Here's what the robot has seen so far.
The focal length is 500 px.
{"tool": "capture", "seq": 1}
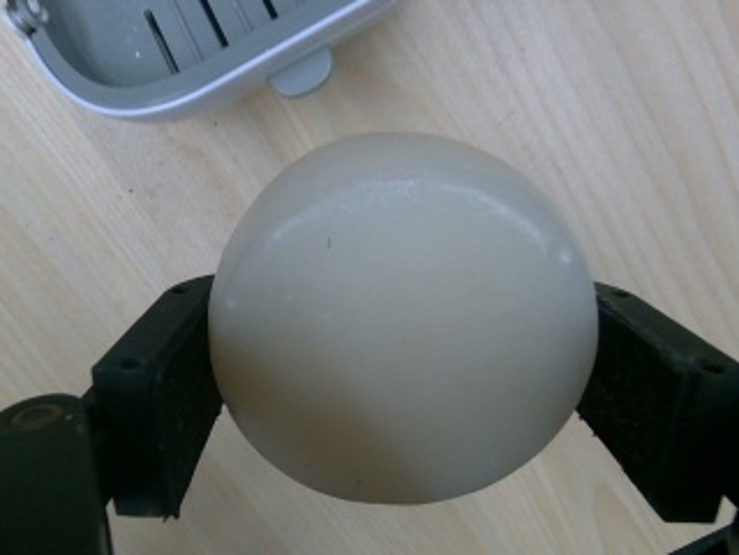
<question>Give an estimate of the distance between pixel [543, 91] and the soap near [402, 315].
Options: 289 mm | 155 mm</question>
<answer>155 mm</answer>
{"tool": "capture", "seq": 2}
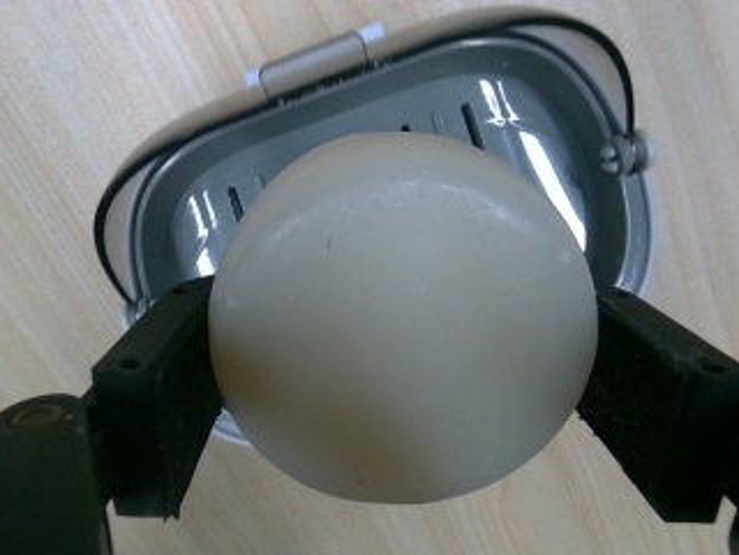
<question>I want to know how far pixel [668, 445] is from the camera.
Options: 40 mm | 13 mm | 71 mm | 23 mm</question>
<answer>71 mm</answer>
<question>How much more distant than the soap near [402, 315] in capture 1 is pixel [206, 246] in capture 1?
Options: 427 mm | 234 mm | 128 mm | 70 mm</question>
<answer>128 mm</answer>
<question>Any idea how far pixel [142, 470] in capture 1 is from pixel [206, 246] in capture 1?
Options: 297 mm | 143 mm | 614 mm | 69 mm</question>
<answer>143 mm</answer>
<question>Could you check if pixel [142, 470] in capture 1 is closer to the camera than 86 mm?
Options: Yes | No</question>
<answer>Yes</answer>
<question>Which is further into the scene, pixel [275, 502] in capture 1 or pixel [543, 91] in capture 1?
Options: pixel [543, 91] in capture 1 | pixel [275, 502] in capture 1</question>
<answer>pixel [275, 502] in capture 1</answer>
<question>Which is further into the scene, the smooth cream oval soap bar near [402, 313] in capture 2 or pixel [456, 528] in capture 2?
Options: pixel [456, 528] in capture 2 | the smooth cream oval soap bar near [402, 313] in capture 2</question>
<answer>pixel [456, 528] in capture 2</answer>
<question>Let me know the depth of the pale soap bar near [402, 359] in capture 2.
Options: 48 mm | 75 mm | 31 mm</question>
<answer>75 mm</answer>
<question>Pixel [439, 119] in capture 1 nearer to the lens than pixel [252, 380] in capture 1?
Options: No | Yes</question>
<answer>No</answer>
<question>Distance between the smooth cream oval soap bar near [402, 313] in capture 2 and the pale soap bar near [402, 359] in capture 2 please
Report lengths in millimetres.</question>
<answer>7 mm</answer>
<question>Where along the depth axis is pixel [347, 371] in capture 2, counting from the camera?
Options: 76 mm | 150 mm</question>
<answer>76 mm</answer>
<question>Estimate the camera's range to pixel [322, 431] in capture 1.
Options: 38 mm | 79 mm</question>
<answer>79 mm</answer>
